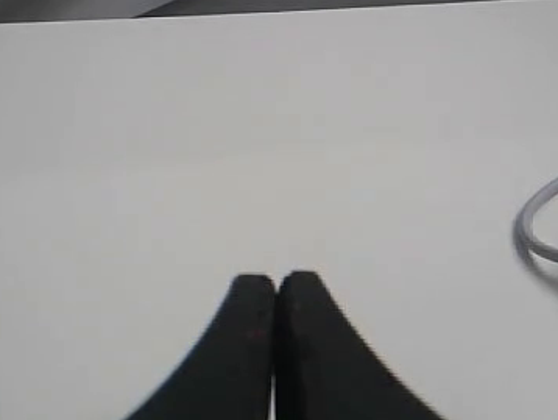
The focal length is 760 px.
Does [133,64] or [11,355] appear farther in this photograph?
[133,64]

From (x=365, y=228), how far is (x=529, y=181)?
0.366ft

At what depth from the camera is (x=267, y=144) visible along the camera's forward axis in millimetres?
500

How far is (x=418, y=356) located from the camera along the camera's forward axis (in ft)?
1.17

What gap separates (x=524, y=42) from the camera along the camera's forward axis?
2.033 ft

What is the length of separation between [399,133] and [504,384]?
0.21 metres

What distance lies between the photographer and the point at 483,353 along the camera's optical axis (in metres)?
0.36

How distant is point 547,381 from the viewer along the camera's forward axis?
34.5 centimetres

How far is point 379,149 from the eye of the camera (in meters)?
0.49

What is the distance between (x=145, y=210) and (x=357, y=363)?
0.37 metres

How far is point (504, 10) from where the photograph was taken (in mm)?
676

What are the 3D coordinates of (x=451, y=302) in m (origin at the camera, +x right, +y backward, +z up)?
(0.085, -0.384, -0.045)

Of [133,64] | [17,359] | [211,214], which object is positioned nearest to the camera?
[17,359]

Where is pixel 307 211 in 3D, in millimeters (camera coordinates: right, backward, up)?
(17, -443, -1)

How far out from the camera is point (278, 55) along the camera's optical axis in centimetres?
60.5

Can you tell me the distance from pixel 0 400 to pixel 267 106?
276 millimetres

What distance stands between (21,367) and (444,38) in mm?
431

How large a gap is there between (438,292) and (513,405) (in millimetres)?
71

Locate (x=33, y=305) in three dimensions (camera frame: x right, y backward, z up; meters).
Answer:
(-0.122, -0.385, -0.047)

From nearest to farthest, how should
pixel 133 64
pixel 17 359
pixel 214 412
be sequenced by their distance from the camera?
pixel 214 412 < pixel 17 359 < pixel 133 64

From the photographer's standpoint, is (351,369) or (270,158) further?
(270,158)

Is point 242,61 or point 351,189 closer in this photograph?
point 351,189

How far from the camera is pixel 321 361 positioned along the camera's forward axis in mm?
89
